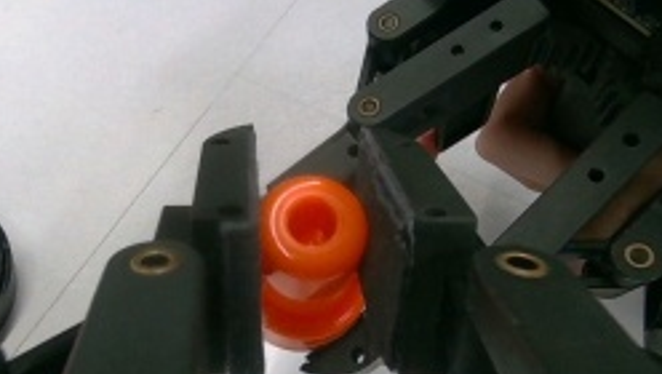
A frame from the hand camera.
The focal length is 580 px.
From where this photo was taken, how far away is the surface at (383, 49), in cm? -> 14.1 centimetres.
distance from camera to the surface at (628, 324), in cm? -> 24.2 centimetres.
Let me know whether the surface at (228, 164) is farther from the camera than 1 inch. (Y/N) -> Y.
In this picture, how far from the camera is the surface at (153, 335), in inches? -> 2.3 inches.
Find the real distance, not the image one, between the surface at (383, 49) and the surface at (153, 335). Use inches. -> 3.9 inches.
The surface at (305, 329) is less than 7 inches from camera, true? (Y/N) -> Y.
